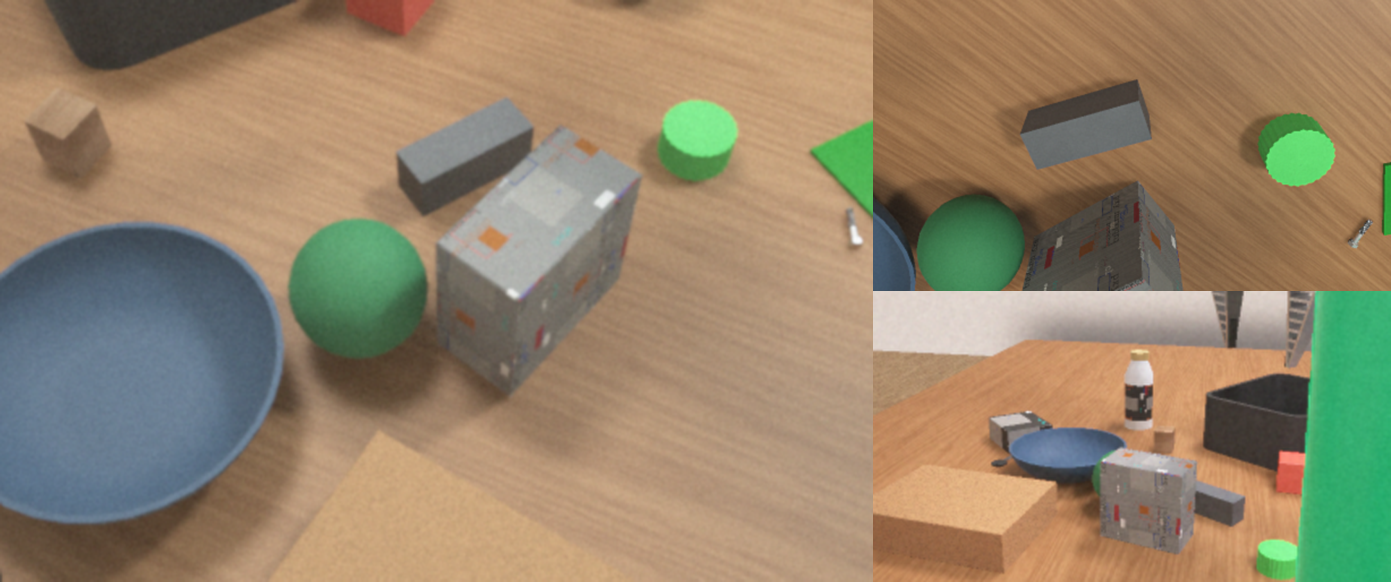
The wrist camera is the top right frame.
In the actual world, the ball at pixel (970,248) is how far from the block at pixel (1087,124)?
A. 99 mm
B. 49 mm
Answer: A.
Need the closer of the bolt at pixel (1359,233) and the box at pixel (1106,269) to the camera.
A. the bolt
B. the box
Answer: B.
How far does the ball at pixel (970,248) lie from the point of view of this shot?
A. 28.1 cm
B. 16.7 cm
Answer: A.
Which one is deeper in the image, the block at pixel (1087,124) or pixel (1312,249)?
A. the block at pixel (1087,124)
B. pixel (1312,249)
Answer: B.
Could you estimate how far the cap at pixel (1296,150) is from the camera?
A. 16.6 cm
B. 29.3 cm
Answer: B.
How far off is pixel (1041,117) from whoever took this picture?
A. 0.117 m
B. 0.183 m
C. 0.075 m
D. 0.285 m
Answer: D.
